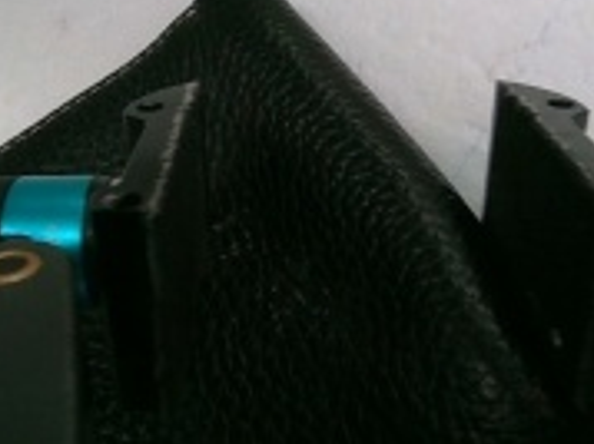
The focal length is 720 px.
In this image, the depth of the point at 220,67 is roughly 11.0 centimetres.
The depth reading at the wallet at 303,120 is 9.9 centimetres.
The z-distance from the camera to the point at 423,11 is 12.6 centimetres.
